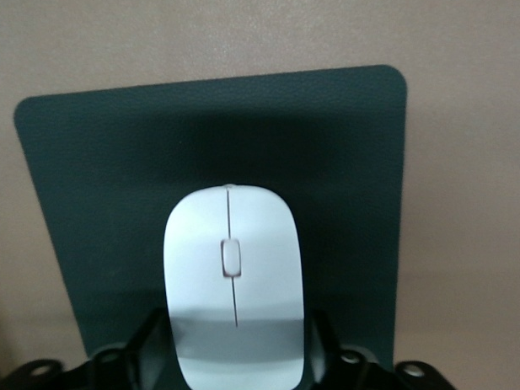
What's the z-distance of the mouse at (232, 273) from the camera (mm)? 137 mm
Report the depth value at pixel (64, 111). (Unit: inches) 5.3 in
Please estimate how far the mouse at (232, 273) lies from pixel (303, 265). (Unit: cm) 3.8 cm
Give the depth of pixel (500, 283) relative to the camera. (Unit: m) 0.162 m
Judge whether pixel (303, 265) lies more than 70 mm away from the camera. yes
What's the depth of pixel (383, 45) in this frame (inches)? 5.1 in
